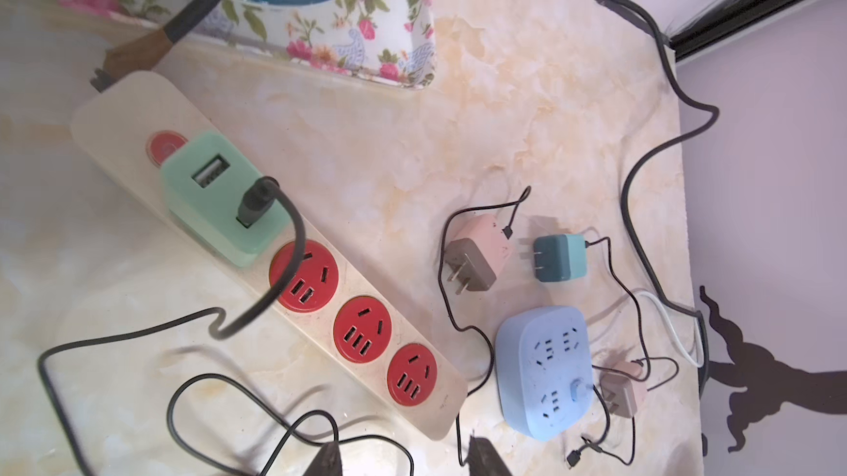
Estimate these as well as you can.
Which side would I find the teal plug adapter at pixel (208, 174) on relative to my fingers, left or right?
Easy: left.

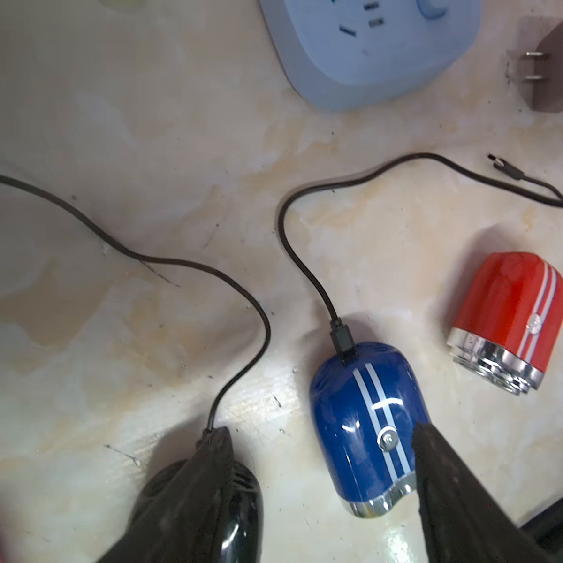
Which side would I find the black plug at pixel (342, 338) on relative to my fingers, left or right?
Easy: right.

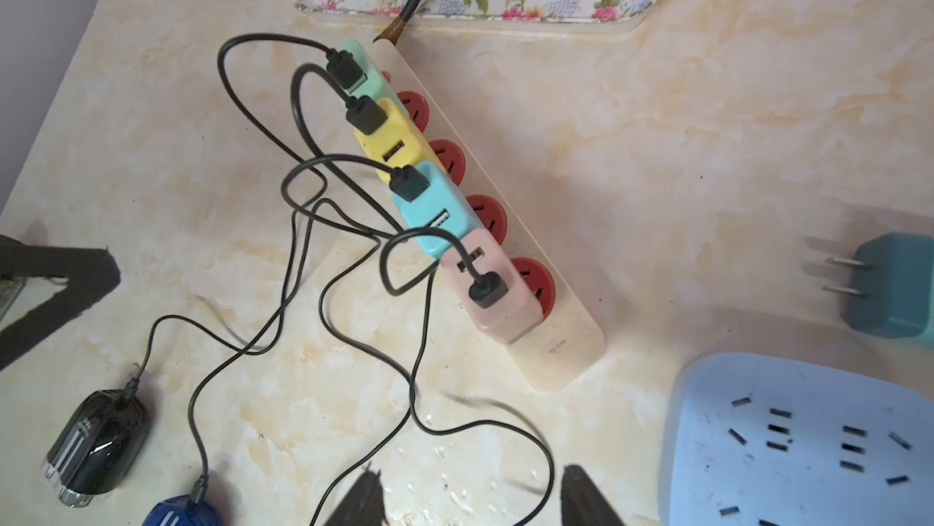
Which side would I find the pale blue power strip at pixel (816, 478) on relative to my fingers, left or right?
Easy: right.

